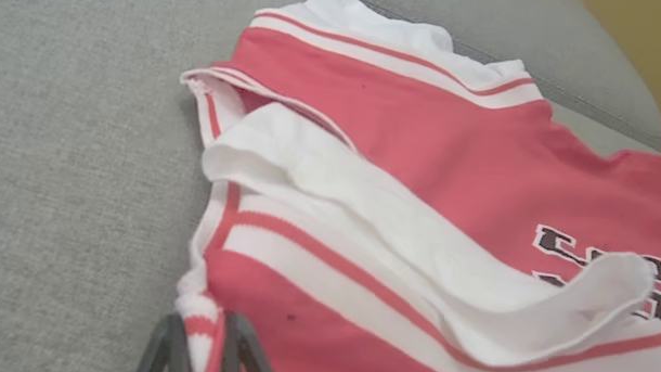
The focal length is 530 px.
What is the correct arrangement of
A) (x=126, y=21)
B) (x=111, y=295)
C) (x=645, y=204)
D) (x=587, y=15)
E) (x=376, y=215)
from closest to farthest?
(x=111, y=295) → (x=376, y=215) → (x=126, y=21) → (x=645, y=204) → (x=587, y=15)

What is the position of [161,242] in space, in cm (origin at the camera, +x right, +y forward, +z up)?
(-4.9, 15.0, -1.6)

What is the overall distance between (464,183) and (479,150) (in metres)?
0.031

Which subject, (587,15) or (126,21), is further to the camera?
(587,15)

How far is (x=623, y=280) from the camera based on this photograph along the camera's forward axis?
149mm

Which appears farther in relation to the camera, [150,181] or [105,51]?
[105,51]

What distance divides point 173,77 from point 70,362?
0.133 m

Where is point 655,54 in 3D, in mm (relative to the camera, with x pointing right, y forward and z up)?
(428, 841, 173)

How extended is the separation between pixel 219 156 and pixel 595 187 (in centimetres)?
20.1

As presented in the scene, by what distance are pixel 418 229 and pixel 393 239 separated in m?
0.012

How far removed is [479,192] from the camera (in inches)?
8.96

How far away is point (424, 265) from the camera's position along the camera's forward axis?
0.502 ft

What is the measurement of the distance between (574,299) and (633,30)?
33.95 inches

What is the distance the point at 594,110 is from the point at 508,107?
0.388 metres

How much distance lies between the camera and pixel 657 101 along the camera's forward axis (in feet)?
2.629

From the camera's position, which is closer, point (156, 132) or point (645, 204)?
point (156, 132)

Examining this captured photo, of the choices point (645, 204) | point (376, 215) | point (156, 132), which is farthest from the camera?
point (645, 204)

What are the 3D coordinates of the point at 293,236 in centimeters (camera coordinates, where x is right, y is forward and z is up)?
(-0.9, 12.8, -1.2)

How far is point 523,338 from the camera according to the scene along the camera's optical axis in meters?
0.153

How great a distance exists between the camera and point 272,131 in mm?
155

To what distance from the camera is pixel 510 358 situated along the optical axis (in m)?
0.150

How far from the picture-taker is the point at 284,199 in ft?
0.465

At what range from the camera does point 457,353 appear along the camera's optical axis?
0.144m
